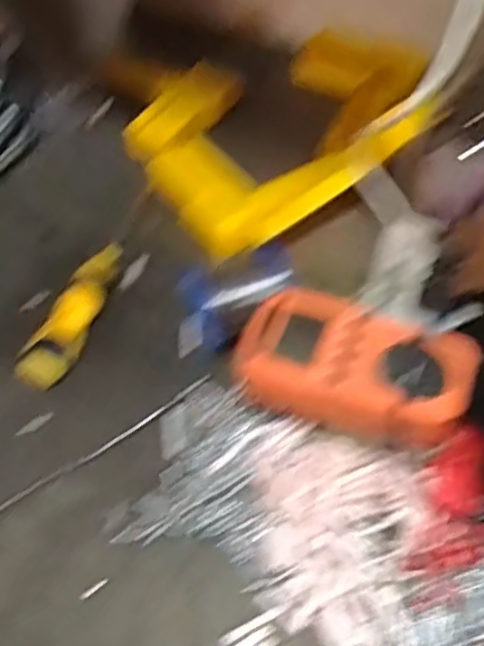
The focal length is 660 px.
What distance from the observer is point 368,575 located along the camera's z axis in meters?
0.360

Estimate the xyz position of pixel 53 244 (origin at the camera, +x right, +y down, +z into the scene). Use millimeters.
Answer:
(-149, -61, 533)

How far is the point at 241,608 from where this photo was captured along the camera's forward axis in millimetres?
356

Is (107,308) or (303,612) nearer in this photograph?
(303,612)

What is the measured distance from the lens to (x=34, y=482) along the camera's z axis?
408mm

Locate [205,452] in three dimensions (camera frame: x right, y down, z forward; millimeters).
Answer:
(-23, 82, 413)

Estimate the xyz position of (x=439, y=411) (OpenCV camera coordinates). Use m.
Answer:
(0.108, 0.048, 0.356)

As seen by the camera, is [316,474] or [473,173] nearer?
[316,474]

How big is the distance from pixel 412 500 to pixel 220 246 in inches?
9.61

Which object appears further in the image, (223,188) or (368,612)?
(223,188)

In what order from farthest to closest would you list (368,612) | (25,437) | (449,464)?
1. (25,437)
2. (449,464)
3. (368,612)

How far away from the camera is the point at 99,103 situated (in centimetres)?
64.5

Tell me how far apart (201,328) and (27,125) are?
0.880 ft

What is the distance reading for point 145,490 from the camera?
401 millimetres

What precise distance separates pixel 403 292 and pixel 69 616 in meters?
0.290

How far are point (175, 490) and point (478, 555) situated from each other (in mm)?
180

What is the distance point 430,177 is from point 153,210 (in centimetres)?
22.3

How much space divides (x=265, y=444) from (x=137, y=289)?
0.164 meters

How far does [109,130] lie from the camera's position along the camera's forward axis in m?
0.636

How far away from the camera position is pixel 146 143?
0.588 m

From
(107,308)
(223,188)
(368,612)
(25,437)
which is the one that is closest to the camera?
(368,612)

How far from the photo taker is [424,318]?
0.438m

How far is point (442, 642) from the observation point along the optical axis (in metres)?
0.338
